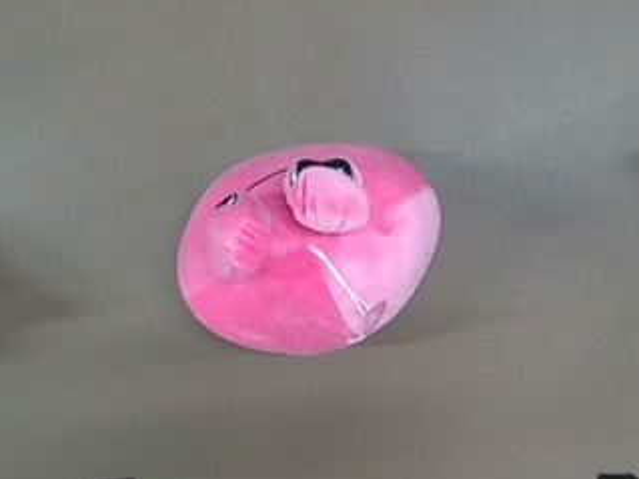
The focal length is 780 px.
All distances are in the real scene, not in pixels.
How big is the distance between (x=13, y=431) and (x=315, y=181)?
39.2 centimetres

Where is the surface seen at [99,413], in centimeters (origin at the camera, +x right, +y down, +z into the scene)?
(-18.1, 14.4, 67.9)

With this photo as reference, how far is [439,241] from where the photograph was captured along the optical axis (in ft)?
2.067

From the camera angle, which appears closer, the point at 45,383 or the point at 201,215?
the point at 201,215

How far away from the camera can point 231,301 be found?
527 mm

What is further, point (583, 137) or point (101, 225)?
point (101, 225)

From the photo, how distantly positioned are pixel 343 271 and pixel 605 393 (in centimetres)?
27.1

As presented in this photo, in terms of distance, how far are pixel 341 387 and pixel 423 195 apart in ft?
0.640

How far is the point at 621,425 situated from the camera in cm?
61.7

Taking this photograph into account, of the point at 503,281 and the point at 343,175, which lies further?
the point at 503,281

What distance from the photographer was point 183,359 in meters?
0.666

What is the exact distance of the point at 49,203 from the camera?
0.674 metres

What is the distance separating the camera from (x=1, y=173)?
67.8 cm

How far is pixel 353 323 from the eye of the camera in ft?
1.724

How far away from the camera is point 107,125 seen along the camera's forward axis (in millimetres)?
663

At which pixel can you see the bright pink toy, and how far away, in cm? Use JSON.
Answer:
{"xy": [311, 249], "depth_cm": 49.0}

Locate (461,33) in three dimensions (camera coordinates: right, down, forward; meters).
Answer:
(0.116, -0.168, 0.617)

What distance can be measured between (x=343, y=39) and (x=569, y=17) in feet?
0.609
